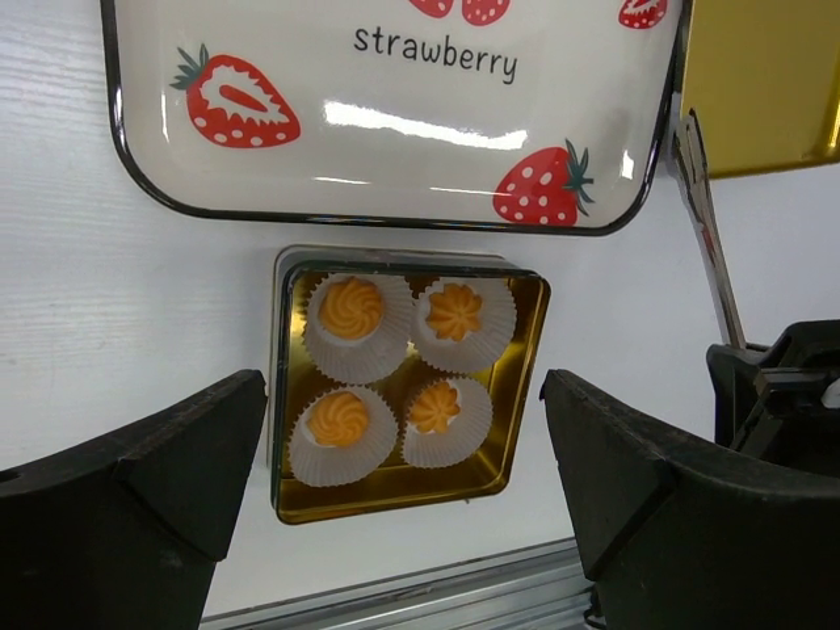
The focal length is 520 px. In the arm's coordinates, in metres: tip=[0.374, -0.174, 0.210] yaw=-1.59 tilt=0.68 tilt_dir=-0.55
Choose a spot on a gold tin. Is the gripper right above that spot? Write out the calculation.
Gold tin: at (398, 484)
Spot straight below the gripper: (310, 274)
Gap right in the picture ~ 0.054 m
Gap up in the picture ~ -0.165 m
Picture right, in the arm's axes = (cos(yaw), sin(yaw)) = (cos(-1.59), sin(-1.59)) = (-0.019, -1.000)
Picture up, in the arm's axes = (-sin(yaw), cos(yaw)) = (1.000, -0.019)
Move = gap right * picture right + gap up * picture up = 0.054 * (-0.019, -1.000) + (-0.165) * (1.000, -0.019) = (-0.166, -0.051) m
New position = tip + move = (0.374, -0.174) + (-0.166, -0.051) = (0.208, -0.225) m
Distance to move = sqrt((-0.166)**2 + (-0.051)**2) = 0.174 m
Lined up (within 0.02 m)? 0.174 >= 0.02, so no
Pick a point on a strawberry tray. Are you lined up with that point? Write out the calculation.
Strawberry tray: at (467, 114)
Spot straight below the gripper: (310, 274)
Gap right in the picture ~ 0.113 m
Gap up in the picture ~ 0.085 m
Picture right, in the arm's axes = (cos(yaw), sin(yaw)) = (cos(-1.59), sin(-1.59)) = (-0.019, -1.000)
Picture up, in the arm's axes = (-sin(yaw), cos(yaw)) = (1.000, -0.019)
Move = gap right * picture right + gap up * picture up = 0.113 * (-0.019, -1.000) + 0.085 * (1.000, -0.019) = (0.083, -0.115) m
New position = tip + move = (0.374, -0.174) + (0.083, -0.115) = (0.457, -0.289) m
Distance to move = sqrt(0.083**2 + (-0.115)**2) = 0.142 m
Lined up (within 0.02 m)? 0.142 >= 0.02, so no
